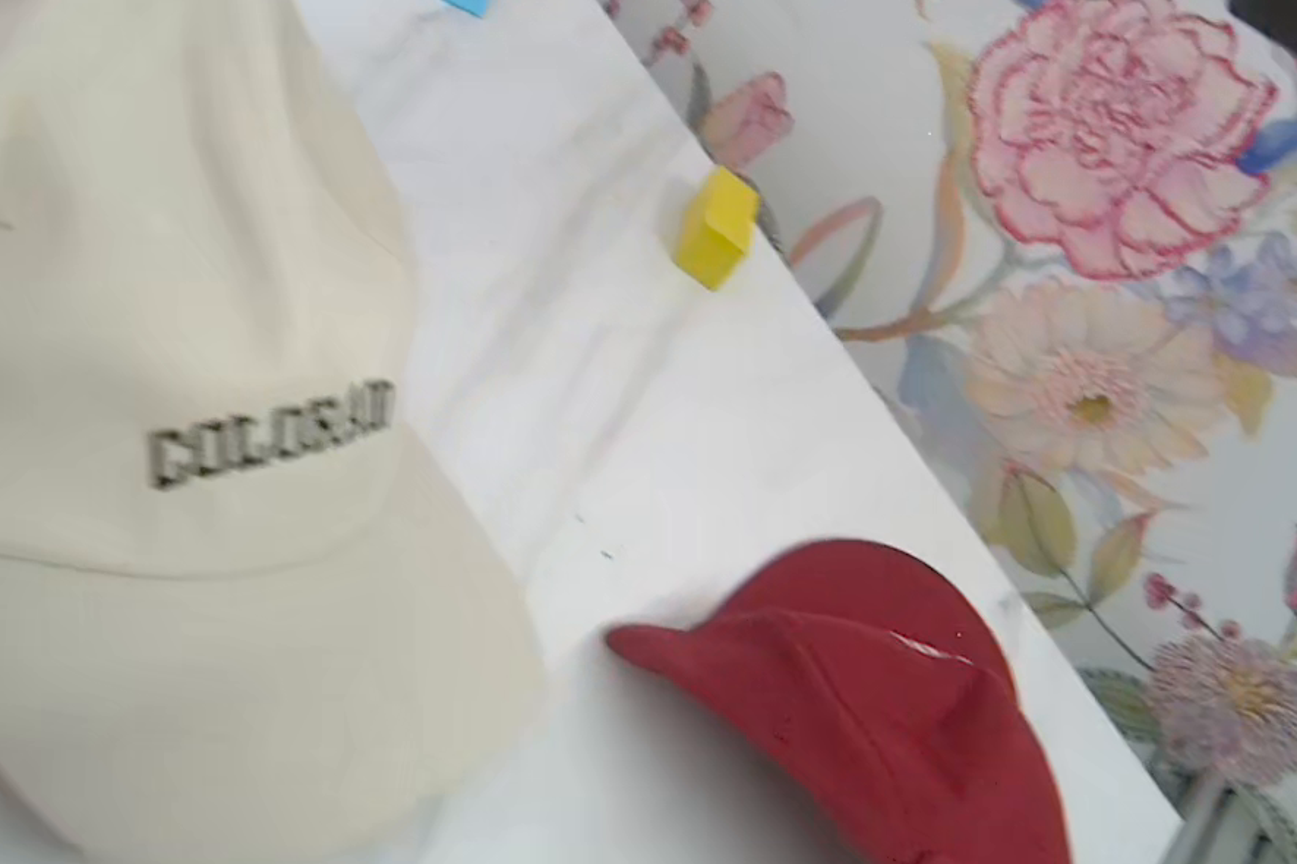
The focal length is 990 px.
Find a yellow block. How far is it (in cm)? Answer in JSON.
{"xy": [726, 210], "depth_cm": 53.5}
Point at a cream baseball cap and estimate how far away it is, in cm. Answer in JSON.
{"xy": [53, 337], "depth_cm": 22.7}
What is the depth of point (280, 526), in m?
0.27
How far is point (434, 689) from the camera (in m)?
0.29
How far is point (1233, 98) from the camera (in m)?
0.50
